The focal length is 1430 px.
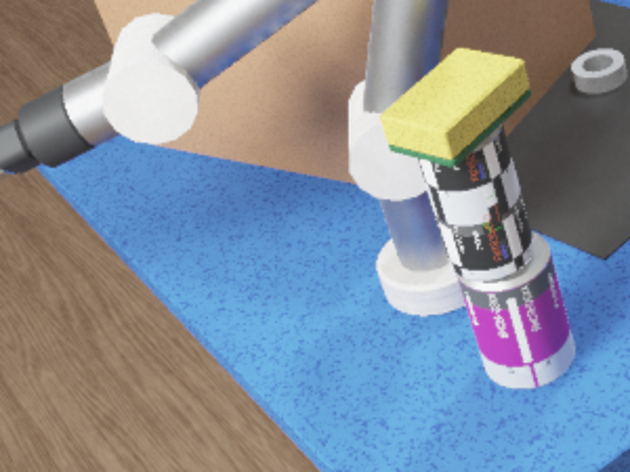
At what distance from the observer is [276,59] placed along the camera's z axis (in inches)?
54.27

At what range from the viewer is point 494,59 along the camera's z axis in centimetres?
102.1

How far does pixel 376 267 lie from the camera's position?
1.260m

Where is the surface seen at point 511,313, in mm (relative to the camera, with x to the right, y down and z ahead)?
(148, 58, 1079)

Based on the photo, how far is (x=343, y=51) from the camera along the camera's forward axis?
1311mm

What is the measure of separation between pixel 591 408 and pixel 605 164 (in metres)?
0.314

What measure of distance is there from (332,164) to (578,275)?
1.027ft

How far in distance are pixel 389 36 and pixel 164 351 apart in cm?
186.9

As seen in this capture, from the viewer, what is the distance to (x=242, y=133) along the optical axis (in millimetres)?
1490

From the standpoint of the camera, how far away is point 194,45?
1119 millimetres

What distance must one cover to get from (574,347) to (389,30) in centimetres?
29.1

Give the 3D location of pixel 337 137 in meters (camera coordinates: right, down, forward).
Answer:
(0.021, -0.096, 1.398)

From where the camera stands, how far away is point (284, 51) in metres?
1.363

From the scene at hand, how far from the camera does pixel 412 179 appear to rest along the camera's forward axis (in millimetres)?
1157
